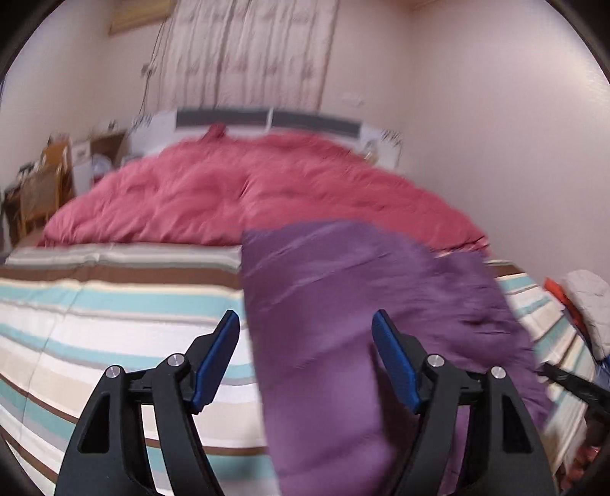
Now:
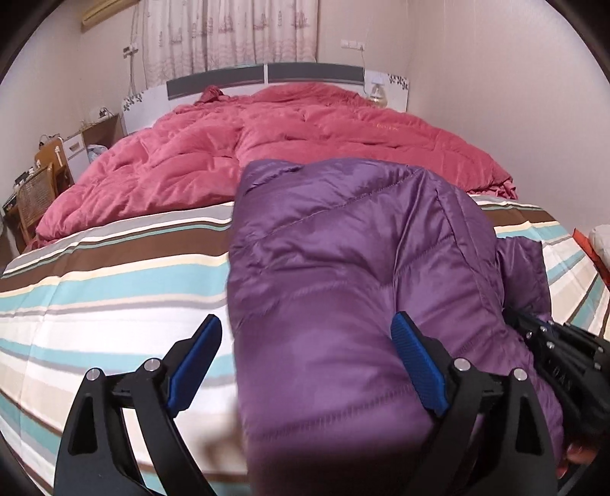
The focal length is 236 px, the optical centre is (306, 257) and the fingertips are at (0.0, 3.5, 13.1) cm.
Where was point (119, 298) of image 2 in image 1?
[149, 313]
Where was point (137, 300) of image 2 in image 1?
[166, 316]
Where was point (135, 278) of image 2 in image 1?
[162, 299]
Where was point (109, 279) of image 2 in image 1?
[137, 296]
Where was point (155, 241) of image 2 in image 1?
[181, 271]
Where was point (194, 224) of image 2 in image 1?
[211, 265]
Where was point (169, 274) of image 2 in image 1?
[193, 300]
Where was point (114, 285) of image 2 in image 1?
[142, 302]
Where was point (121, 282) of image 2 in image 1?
[150, 300]
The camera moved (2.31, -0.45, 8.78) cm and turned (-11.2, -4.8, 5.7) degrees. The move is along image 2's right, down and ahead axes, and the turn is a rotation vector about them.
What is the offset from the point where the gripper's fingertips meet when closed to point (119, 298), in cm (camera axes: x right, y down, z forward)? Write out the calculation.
Same point in image 1: (149, 313)
Lens distortion: too large to triangulate
Depth by eye ~ 18.5 cm
Right of the camera ~ -19.3 cm
Down from the camera ~ 4.3 cm
Offset = (right, down, depth) - fingertips = (-19.3, 4.3, 18.5) - (0.0, 3.5, 13.1) = (-19.3, 0.8, 5.4) cm
Would the fingertips close on that exact spot? no
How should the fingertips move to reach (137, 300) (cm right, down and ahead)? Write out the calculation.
Same point in image 1: (166, 316)
Lens distortion: too large to triangulate
Depth by eye ~ 18.8 cm
Right of the camera ~ -16.8 cm
Down from the camera ~ 4.2 cm
Offset = (right, down, depth) - fingertips = (-16.8, 4.2, 18.8) - (0.0, 3.5, 13.1) = (-16.8, 0.7, 5.7) cm
Would the fingertips close on that exact spot? no
